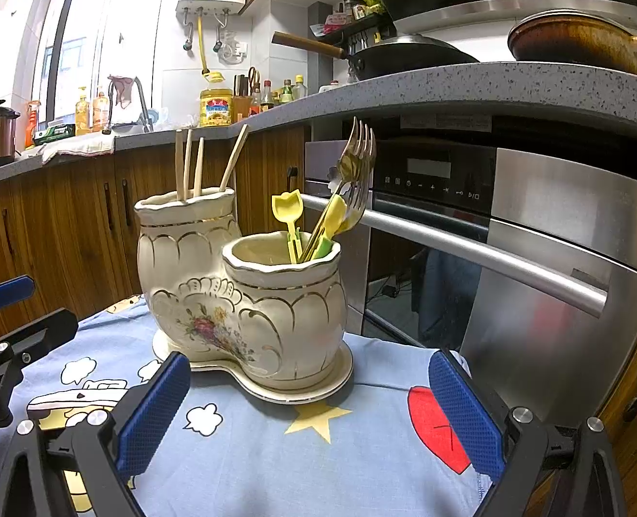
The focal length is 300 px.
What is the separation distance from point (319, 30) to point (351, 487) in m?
1.49

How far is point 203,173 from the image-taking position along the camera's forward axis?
900 mm

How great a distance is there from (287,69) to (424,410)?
1.45 meters

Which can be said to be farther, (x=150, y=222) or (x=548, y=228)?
(x=548, y=228)

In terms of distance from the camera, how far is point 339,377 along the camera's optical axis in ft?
0.69

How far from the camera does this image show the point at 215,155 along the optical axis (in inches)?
35.65

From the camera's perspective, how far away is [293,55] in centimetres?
120.0

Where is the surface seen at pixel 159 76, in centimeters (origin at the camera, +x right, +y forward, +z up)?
(-77.3, 111.8, 92.1)

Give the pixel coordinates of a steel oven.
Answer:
[552,255]

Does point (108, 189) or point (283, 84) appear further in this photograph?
point (283, 84)

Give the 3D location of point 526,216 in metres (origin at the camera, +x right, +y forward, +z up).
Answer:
(0.204, 0.238, 0.043)

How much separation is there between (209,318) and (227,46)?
62.42 inches

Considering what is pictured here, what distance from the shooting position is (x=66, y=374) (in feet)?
0.66

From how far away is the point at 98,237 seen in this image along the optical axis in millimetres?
753

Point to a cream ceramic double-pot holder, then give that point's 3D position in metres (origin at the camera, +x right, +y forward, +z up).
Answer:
(233,294), at (-0.053, 0.182, -0.022)

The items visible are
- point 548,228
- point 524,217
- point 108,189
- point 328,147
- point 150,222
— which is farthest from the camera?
point 108,189

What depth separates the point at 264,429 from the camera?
18.6 centimetres

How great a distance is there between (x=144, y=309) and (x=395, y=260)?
13.61 inches

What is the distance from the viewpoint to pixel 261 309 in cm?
17.3
